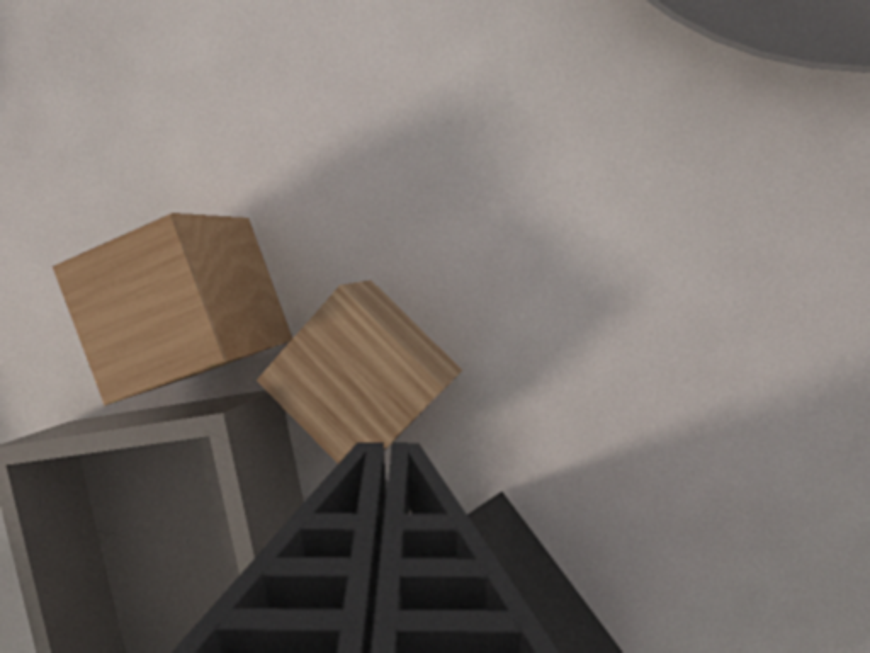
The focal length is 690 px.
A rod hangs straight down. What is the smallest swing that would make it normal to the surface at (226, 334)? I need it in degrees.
~89 deg
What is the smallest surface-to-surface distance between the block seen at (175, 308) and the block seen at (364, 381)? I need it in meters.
~0.005 meters
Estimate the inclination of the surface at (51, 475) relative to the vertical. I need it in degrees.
~0 deg
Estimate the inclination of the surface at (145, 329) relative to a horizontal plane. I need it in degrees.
~0 deg
